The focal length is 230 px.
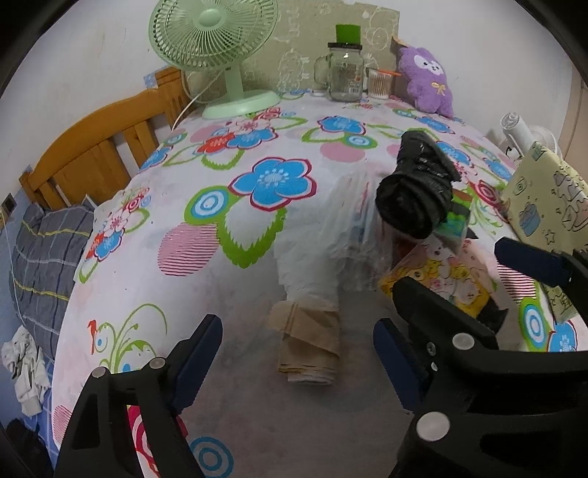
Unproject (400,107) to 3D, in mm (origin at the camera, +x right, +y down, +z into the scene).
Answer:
(236, -341, 392)

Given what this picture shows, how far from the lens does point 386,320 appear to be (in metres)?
0.098

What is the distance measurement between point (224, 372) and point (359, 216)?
119 millimetres

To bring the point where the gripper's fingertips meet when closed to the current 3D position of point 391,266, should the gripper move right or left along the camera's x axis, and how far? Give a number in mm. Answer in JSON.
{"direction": "right", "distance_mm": 52}

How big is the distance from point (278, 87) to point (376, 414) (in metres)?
0.645

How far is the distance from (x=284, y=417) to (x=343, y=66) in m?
0.528

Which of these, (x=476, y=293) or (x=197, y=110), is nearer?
(x=476, y=293)

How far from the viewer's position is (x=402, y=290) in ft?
0.284

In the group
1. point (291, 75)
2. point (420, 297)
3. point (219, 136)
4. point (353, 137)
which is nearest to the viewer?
point (420, 297)

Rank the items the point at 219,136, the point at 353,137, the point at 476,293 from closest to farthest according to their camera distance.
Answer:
1. the point at 476,293
2. the point at 353,137
3. the point at 219,136

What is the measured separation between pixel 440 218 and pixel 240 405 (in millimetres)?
147

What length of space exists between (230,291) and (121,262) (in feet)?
0.391

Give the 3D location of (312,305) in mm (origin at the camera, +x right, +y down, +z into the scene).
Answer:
(8, 25, 113)

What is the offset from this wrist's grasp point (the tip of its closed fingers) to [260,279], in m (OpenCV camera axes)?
(-0.023, -0.020, 0.015)

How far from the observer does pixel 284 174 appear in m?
0.216

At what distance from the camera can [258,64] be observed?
407 mm

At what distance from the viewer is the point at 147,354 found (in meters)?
0.113

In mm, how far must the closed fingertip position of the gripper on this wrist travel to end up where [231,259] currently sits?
62

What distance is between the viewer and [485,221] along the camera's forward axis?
0.168 metres

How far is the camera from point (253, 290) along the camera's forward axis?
0.461 ft

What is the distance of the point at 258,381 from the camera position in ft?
0.349

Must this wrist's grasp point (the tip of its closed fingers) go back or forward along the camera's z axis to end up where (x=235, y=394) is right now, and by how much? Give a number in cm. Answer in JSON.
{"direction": "back", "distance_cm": 2.9}

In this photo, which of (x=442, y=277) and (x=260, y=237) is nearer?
(x=442, y=277)

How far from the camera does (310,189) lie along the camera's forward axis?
0.198 m

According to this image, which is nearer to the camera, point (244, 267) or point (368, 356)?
point (368, 356)

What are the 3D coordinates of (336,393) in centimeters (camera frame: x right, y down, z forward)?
(2.1, 7.1, 10.0)

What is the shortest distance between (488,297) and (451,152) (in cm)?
27.8
